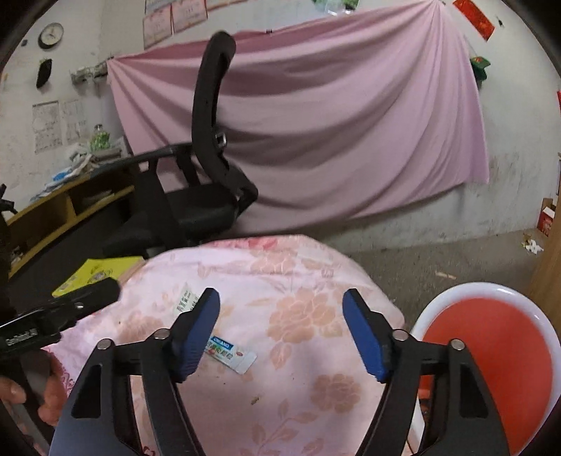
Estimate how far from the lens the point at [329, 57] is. about 664 mm
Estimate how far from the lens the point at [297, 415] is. about 104 mm
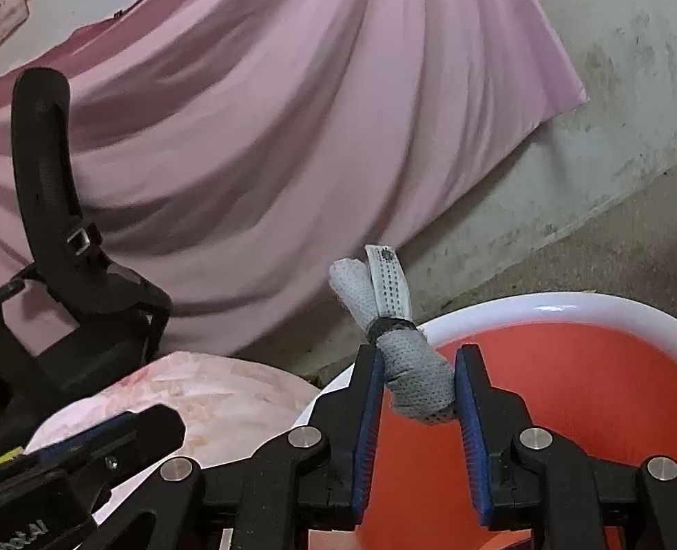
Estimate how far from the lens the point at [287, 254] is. about 1084 mm
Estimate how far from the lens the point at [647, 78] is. about 1106 mm
